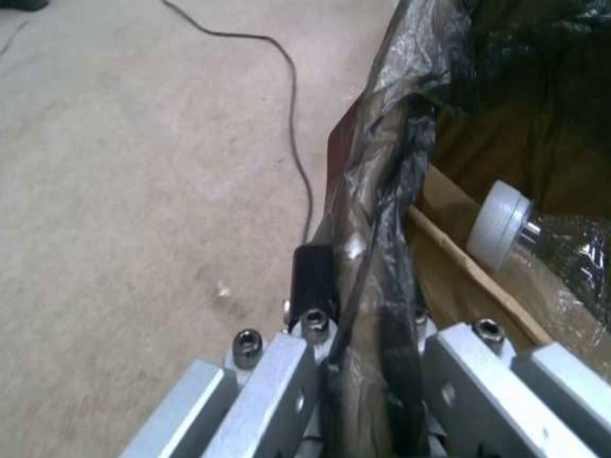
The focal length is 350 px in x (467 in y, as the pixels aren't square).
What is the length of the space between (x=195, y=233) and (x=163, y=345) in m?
0.17

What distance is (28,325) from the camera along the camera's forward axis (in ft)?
1.77

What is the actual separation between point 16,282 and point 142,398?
11.42 inches

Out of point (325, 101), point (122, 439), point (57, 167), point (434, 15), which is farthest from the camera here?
point (325, 101)

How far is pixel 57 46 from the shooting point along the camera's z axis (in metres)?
0.97

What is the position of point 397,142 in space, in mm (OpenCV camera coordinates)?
(37, -26, 137)

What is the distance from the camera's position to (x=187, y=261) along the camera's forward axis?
2.024 feet

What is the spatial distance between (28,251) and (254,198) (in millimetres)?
401

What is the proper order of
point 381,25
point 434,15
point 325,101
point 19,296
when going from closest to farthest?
point 434,15 → point 19,296 → point 325,101 → point 381,25

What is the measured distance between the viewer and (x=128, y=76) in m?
0.90

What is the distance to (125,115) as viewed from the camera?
0.82 metres

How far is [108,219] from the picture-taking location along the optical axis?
25.73 inches

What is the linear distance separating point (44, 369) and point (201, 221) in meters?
0.29

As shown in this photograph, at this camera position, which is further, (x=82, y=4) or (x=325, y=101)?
(x=82, y=4)

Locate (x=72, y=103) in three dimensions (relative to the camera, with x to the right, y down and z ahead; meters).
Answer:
(-0.564, -0.227, 0.839)

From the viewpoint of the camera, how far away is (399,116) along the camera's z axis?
0.14 metres

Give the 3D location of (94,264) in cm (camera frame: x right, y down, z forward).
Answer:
(-36.3, 4.6, 60.0)

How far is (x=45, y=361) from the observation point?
1.676ft

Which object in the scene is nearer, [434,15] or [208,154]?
[434,15]

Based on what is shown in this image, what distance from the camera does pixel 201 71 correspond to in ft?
3.04

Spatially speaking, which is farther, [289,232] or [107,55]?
[107,55]

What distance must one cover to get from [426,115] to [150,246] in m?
0.58

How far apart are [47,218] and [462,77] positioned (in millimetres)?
745
